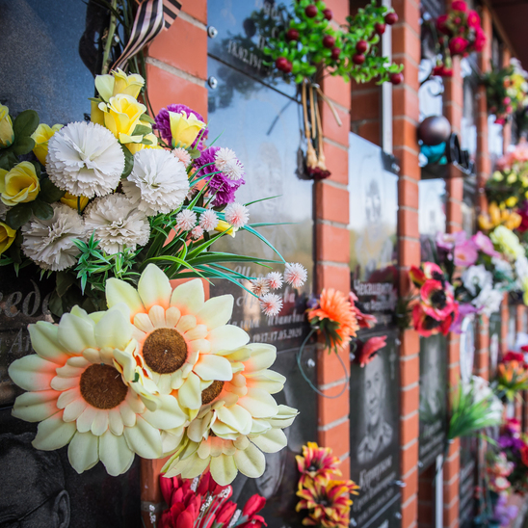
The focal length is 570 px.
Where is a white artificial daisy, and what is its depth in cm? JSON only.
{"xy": [85, 160], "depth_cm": 54.7}
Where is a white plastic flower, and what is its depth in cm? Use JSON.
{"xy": [89, 393], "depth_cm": 54.4}
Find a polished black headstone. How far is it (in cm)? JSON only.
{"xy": [266, 179], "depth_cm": 93.9}
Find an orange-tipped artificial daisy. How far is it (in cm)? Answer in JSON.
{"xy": [334, 318], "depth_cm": 94.7}
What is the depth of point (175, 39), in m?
0.761
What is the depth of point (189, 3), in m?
0.786
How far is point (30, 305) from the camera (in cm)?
63.3
